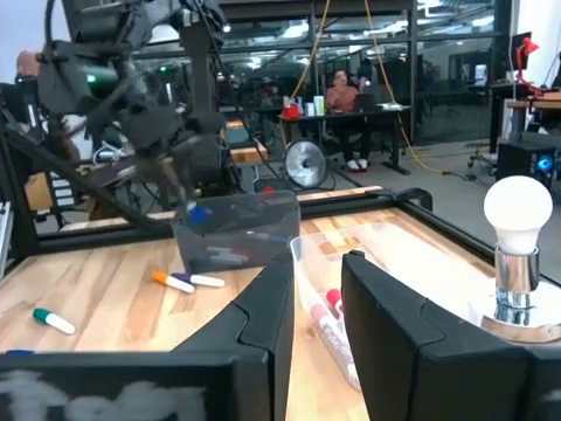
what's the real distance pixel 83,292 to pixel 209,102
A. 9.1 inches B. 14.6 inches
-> B
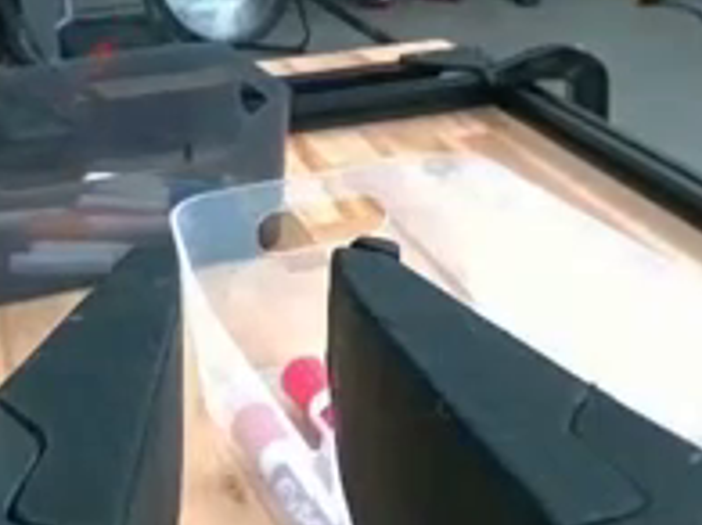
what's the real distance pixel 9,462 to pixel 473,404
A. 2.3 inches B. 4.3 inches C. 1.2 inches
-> C
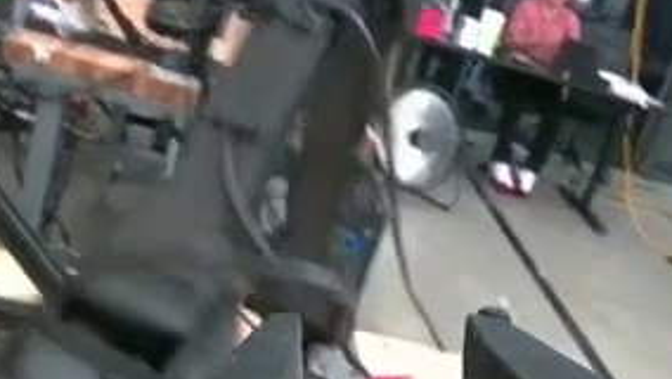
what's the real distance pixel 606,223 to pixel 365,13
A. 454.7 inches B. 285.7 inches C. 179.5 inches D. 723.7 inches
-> C
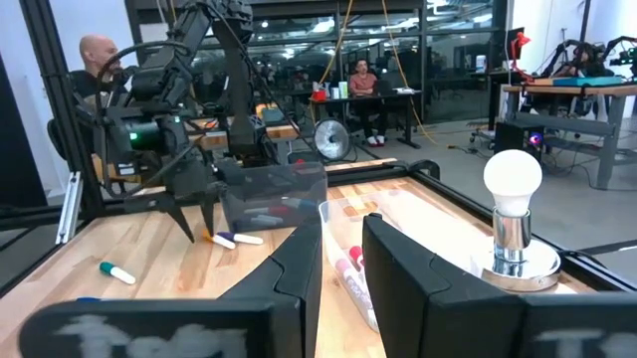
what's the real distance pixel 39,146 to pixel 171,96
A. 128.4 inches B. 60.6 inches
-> A
